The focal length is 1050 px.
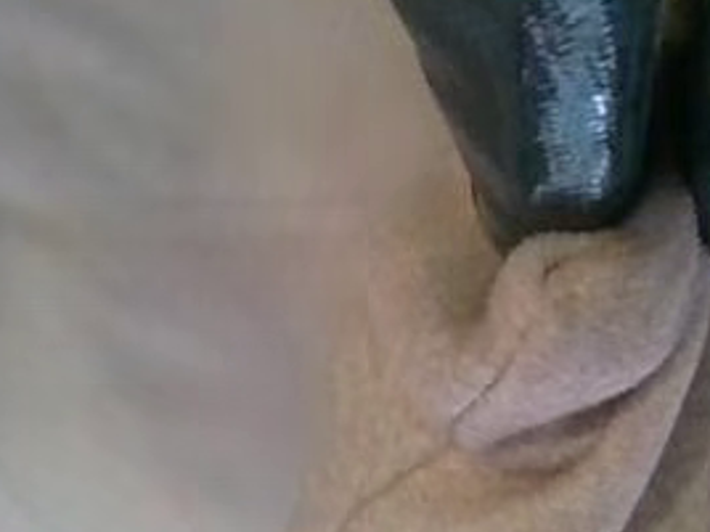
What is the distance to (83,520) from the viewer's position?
1.716ft

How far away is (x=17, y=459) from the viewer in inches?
21.65

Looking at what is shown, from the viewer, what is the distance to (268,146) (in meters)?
0.33

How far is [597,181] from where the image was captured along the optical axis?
0.07 meters

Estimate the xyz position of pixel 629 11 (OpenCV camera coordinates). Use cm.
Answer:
(1.6, -1.4, 6.0)

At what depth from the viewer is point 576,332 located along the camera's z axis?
0.246 ft

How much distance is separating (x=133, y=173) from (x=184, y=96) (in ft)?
0.14

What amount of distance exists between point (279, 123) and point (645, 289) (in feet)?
0.84

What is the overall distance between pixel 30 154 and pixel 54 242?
0.114ft

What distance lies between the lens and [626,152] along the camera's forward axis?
0.226 feet

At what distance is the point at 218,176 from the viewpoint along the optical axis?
343mm

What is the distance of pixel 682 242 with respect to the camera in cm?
7.4

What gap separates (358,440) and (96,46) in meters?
0.27

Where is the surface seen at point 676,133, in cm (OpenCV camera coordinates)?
(2.2, -0.9, 7.1)

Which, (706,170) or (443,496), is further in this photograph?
(443,496)

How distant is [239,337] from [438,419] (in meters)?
0.28

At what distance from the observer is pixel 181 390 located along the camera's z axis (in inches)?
15.81

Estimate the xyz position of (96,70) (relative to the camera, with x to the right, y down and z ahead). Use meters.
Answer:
(-0.078, -0.060, 0.357)
